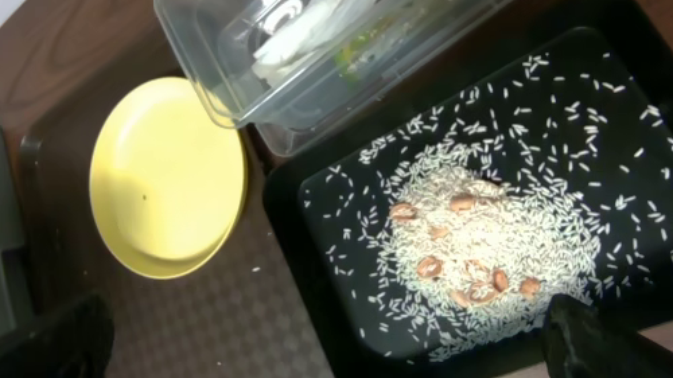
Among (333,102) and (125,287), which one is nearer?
(333,102)

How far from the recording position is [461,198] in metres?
0.312

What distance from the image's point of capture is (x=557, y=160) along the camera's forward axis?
0.950 ft

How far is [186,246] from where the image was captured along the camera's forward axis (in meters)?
0.403

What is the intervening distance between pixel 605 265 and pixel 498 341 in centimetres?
8.3

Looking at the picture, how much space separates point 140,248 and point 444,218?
0.292m

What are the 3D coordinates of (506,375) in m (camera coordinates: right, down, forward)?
(0.103, 0.113, 0.272)

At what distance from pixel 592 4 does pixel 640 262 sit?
160mm

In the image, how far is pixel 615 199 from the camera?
0.908 ft

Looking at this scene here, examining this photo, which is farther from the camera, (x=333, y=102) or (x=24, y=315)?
(x=24, y=315)

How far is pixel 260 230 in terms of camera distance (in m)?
0.375

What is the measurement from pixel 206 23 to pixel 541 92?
0.250 metres

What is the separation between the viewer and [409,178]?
32.6 cm

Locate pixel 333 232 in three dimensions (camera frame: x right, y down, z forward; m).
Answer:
(-0.003, 0.034, 0.350)

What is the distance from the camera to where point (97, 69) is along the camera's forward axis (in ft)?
1.524

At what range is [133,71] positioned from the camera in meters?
0.440

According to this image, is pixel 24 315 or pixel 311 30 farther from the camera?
pixel 24 315

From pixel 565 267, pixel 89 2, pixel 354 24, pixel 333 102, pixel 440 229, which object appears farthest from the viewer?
pixel 89 2

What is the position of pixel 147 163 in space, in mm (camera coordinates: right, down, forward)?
(-187, -25, 424)

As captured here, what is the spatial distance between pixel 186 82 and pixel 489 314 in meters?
0.315

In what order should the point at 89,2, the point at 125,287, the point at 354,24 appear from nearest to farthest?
1. the point at 354,24
2. the point at 125,287
3. the point at 89,2

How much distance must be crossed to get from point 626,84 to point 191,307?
38.2 cm

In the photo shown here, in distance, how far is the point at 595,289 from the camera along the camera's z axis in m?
0.280
